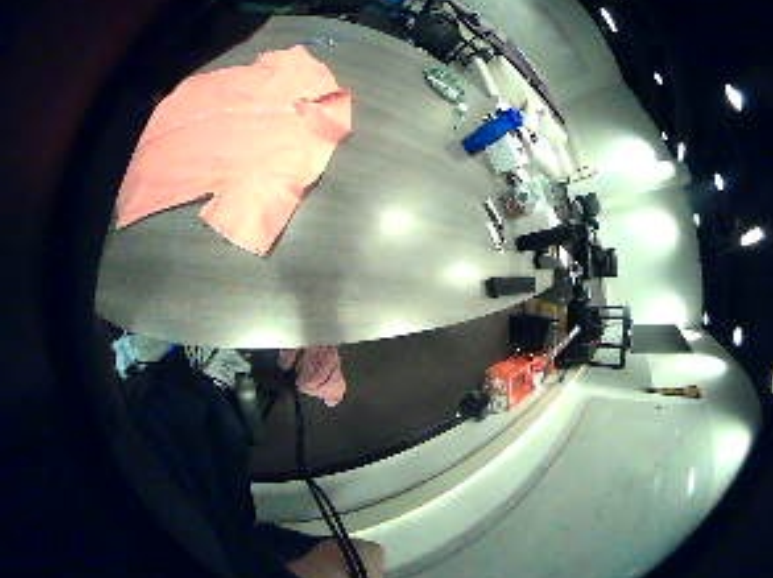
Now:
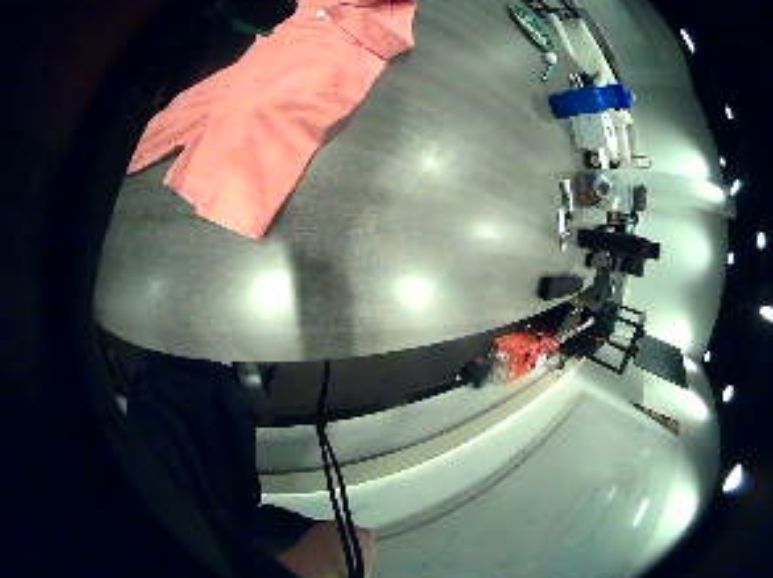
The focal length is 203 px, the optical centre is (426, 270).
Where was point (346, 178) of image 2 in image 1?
[326, 214]
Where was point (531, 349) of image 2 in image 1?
[525, 370]
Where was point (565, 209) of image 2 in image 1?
[494, 223]
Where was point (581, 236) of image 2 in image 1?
[519, 242]
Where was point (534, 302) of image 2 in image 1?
[487, 301]
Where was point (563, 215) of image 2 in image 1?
[493, 228]
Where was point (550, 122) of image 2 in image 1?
[466, 160]
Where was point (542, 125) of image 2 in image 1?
[460, 165]
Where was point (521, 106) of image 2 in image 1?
[440, 156]
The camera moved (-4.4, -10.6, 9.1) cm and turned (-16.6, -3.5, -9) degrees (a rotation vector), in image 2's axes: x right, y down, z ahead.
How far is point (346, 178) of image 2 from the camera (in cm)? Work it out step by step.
In image 1: (326, 214)
Lens distortion: too large to triangulate
Depth ~ 17.2 cm
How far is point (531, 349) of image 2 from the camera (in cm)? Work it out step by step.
In image 1: (525, 370)
Lens distortion: too large to triangulate
Depth ~ 111.2 cm
